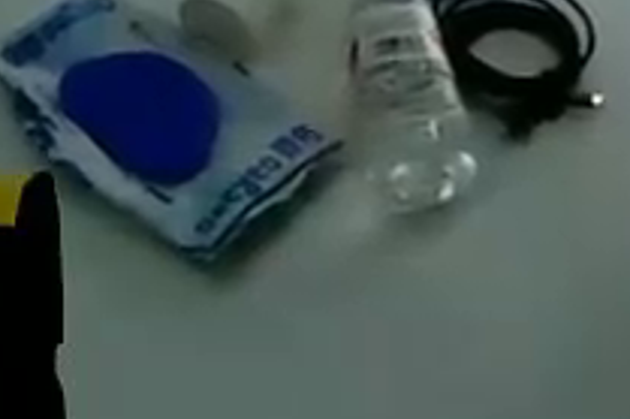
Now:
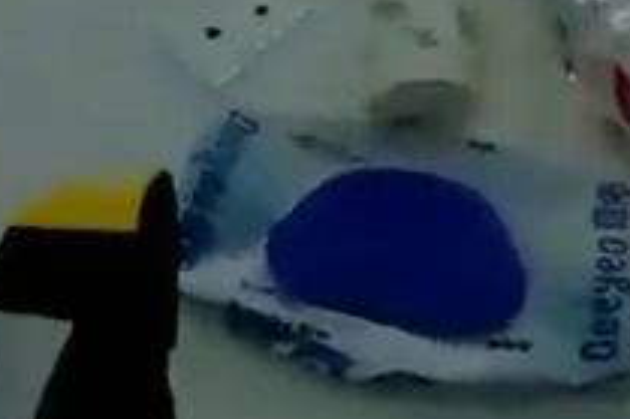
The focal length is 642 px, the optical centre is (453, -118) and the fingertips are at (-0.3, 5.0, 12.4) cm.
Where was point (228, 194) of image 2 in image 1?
[65, 34]
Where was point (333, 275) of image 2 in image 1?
[89, 103]
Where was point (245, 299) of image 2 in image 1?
[30, 93]
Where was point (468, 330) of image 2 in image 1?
[143, 173]
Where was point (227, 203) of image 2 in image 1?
[61, 39]
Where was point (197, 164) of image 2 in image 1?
[58, 9]
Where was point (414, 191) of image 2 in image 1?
[175, 78]
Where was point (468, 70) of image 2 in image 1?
[253, 9]
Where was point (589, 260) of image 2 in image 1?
[246, 165]
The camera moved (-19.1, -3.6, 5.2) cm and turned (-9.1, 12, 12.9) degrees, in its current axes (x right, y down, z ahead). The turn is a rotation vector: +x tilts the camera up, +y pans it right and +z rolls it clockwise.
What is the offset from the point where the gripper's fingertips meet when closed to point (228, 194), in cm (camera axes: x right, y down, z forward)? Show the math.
In image 1: (65, 34)
Lens distortion: too large to triangulate
Depth by eye ≈ 25.5 cm
Right of the camera ≈ -10.2 cm
Down from the camera ≈ 14.2 cm
From the fingertips = (right, down, depth) - fingertips = (-10.2, 14.2, 25.5) - (-0.3, 5.0, 12.4) = (-9.9, 9.2, 13.1) cm
Between the fingers? no
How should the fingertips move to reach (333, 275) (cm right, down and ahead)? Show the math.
In image 1: (89, 103)
Lens distortion: too large to triangulate
Depth by eye ≈ 23.2 cm
Right of the camera ≈ -5.1 cm
Down from the camera ≈ 16.7 cm
From the fingertips = (right, down, depth) - fingertips = (-5.1, 16.7, 23.2) - (-0.3, 5.0, 12.4) = (-4.8, 11.7, 10.8) cm
Between the fingers? no
